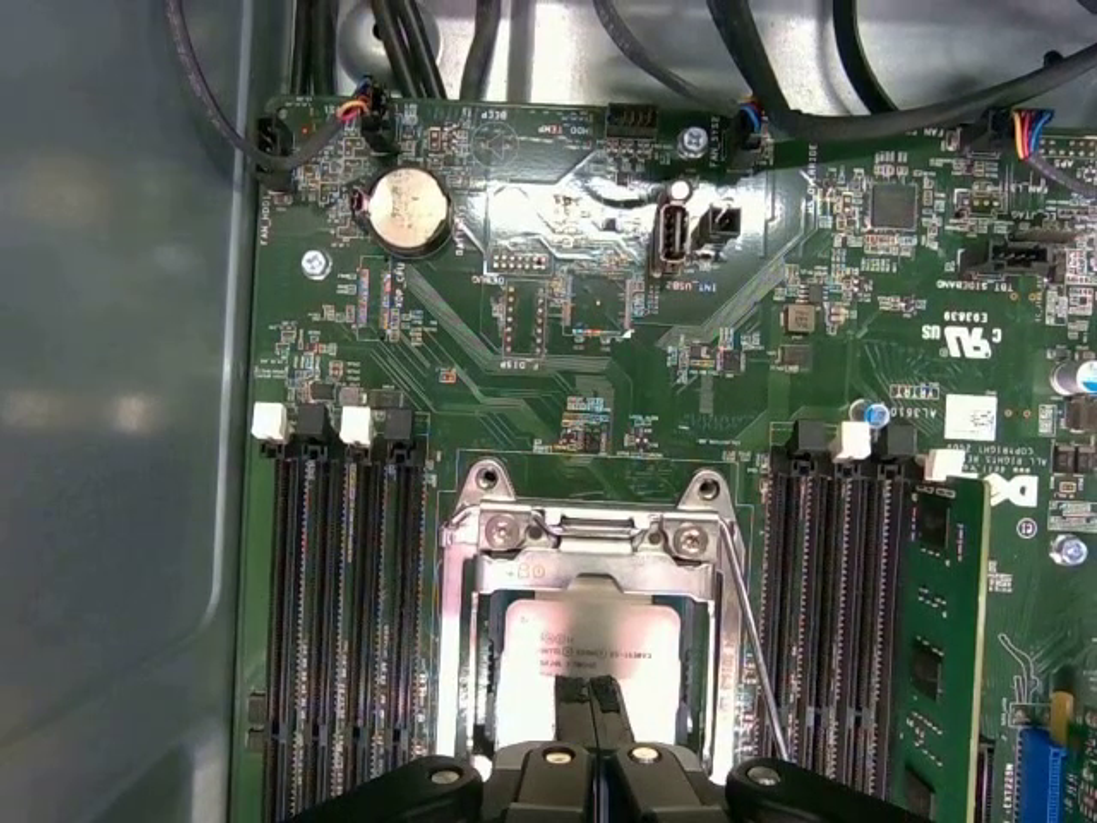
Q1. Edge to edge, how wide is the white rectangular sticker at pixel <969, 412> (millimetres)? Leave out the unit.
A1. 13

